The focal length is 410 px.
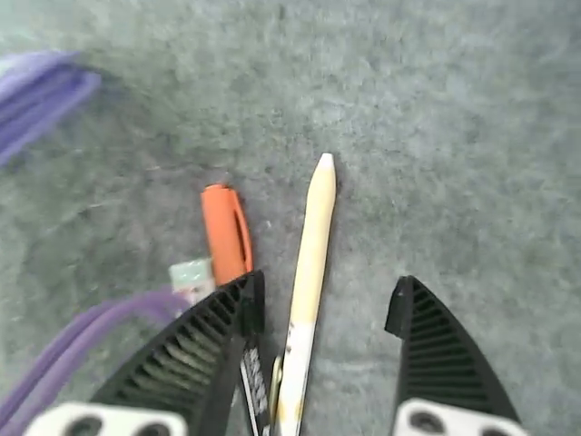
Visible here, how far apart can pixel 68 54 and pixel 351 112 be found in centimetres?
13.3

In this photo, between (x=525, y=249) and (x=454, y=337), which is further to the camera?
(x=525, y=249)

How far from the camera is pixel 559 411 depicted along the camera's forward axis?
0.159 m

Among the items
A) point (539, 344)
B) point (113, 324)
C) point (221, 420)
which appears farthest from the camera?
point (113, 324)

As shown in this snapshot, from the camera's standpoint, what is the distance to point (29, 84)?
0.605ft

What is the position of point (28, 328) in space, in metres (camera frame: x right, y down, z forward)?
(-0.126, 0.051, 0.191)

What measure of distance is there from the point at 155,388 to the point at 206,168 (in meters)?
0.111

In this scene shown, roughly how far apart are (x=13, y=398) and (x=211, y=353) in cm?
15.8

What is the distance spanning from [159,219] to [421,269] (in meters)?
0.114

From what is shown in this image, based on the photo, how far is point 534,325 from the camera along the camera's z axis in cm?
16.0

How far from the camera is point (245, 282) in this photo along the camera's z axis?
0.410ft

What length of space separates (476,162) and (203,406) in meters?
0.135

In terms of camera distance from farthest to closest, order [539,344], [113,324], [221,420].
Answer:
[113,324] > [539,344] > [221,420]

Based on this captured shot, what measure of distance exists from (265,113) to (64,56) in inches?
3.89

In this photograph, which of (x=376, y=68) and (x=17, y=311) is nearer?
(x=376, y=68)

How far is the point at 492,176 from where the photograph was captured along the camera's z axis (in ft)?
0.530

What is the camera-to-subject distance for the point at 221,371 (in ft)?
0.305

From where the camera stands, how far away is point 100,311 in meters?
0.186

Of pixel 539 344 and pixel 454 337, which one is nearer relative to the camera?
pixel 454 337

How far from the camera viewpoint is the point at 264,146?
0.175 metres

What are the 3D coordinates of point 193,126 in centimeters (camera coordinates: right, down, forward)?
(-4.6, -4.0, 17.9)

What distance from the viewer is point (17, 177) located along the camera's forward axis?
19.2 centimetres

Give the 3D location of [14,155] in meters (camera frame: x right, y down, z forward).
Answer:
(-0.134, -0.030, 0.193)
